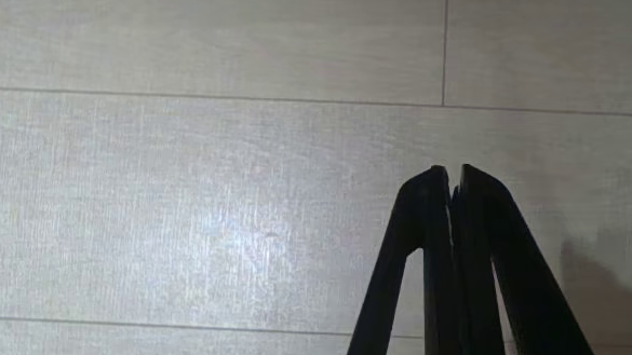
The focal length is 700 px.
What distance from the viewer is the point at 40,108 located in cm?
62.9

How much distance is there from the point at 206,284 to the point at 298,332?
8.6 cm

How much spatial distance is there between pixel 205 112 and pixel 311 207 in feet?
0.395

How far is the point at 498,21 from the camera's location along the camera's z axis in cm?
59.4

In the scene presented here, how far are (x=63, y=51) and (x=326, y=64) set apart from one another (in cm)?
22.5

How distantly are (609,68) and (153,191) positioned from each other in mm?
396

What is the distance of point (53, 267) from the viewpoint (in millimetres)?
610

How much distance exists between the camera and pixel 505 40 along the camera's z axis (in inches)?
23.30

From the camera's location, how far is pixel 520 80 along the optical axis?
1.924ft

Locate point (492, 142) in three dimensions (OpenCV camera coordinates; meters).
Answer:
(0.149, -0.029, 0.584)

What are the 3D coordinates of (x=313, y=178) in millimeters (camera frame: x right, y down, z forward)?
(0, 1, 596)

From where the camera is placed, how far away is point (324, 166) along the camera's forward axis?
59.6cm

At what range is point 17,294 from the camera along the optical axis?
611mm

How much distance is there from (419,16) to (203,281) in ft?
0.939

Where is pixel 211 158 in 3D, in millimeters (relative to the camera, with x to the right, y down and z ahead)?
(-85, -16, 607)

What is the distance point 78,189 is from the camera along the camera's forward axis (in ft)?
2.021

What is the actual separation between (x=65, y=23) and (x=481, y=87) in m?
0.358

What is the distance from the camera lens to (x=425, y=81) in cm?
59.5
